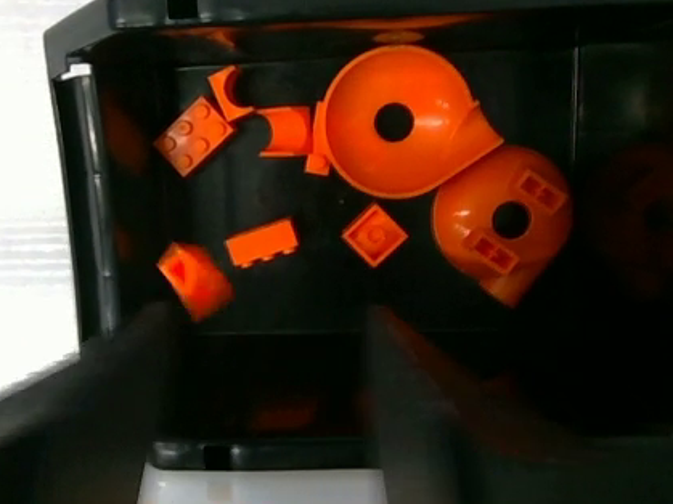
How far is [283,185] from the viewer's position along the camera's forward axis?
223 mm

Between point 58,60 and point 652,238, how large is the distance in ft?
0.584

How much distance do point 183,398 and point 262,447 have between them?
3.5cm

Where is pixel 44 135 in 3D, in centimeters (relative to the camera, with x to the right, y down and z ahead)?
(-10.6, -4.2, 22.1)

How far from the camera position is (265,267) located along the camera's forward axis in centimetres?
22.9

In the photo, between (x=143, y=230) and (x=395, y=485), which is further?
(x=143, y=230)

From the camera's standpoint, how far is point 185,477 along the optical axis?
166 millimetres

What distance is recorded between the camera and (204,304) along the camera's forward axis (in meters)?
0.212

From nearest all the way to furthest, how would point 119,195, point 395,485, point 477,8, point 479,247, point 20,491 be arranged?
1. point 20,491
2. point 395,485
3. point 477,8
4. point 119,195
5. point 479,247

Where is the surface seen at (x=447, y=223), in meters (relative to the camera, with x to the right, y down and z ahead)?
(0.036, -0.009, 0.213)

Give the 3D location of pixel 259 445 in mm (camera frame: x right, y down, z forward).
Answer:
(-20, 50, 164)

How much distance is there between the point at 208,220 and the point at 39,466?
162 mm

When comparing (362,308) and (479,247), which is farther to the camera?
(362,308)

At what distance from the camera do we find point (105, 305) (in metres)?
0.191

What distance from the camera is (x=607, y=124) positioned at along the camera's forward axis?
0.676 ft

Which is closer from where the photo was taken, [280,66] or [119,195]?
[119,195]

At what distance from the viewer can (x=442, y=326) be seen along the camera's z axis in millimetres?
232

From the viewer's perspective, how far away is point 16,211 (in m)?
0.226

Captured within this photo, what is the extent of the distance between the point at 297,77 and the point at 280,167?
3.1 cm

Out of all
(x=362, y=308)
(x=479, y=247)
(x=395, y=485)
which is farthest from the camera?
(x=362, y=308)

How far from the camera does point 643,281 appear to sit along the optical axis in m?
0.186

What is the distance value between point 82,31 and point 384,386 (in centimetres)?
12.1

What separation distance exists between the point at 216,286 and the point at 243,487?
7.2 centimetres
